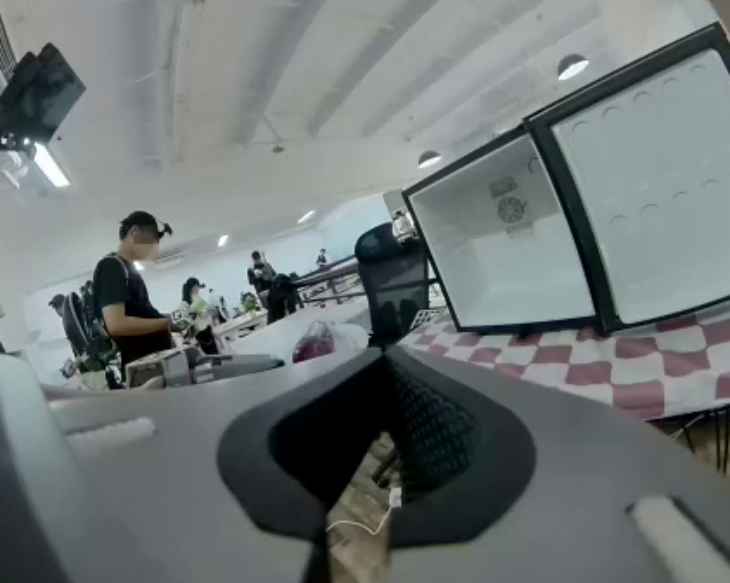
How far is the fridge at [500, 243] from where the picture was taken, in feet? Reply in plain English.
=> The fridge at [500, 243] has a depth from the camera of 2.6 feet.
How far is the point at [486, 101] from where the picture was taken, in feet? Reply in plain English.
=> The point at [486, 101] has a depth from the camera of 12.9 feet.
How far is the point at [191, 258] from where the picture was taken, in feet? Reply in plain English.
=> The point at [191, 258] has a depth from the camera of 15.1 feet.
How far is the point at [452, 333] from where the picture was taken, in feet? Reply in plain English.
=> The point at [452, 333] has a depth from the camera of 2.8 feet.
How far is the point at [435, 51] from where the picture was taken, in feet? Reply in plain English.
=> The point at [435, 51] has a depth from the camera of 9.1 feet.
